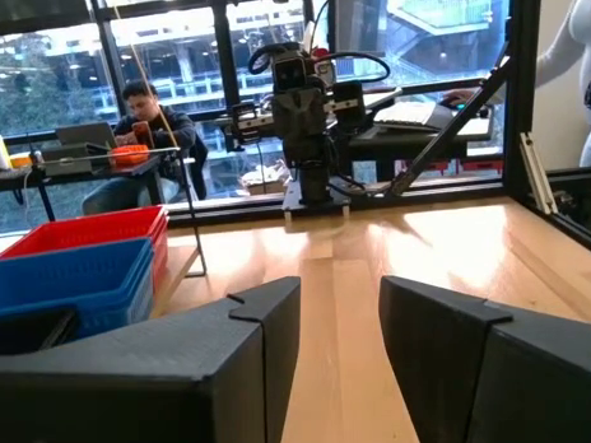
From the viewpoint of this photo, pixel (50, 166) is 1.75 m away.
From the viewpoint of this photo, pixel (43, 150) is 1.76 m away.
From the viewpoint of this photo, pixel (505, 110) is 0.71 m away.
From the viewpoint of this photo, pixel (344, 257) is 0.60 m away.
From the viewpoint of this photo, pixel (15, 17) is 2.51 m away.
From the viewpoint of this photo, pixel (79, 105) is 2.68 m away.
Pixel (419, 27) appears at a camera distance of 2.64 m.
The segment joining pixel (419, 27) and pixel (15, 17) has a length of 2.49 m.
